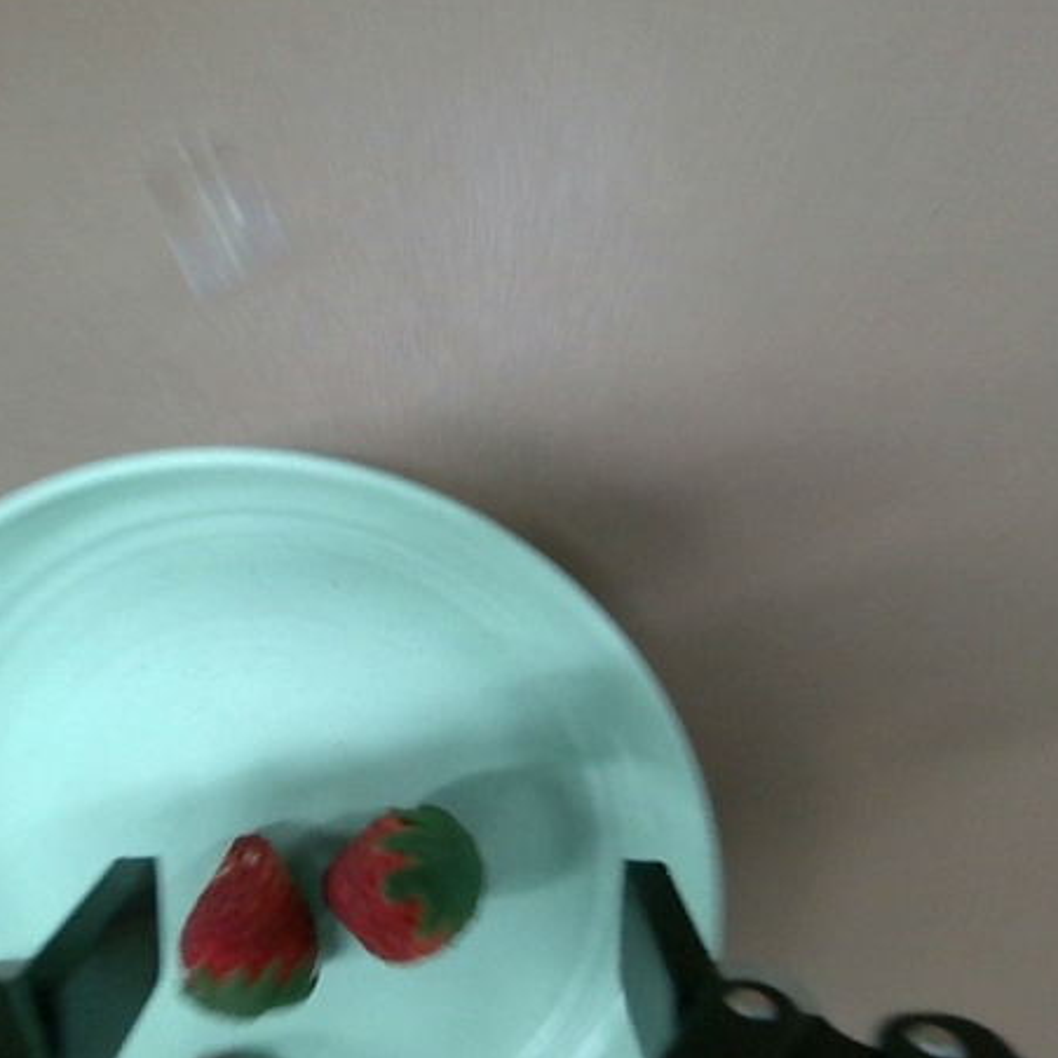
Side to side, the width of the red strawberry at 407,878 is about 3.1 cm.
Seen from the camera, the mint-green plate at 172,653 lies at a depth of 20.2 cm.
